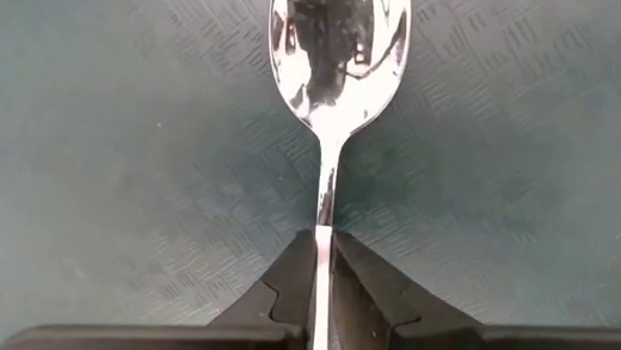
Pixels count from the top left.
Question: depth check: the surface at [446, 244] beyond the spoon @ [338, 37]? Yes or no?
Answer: yes

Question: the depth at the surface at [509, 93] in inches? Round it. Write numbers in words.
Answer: four inches

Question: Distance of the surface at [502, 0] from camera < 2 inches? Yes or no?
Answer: no

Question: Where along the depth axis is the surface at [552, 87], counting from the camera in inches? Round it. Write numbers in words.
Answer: four inches

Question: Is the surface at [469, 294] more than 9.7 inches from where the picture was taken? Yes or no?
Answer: no

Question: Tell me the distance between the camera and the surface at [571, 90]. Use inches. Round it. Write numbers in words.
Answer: four inches

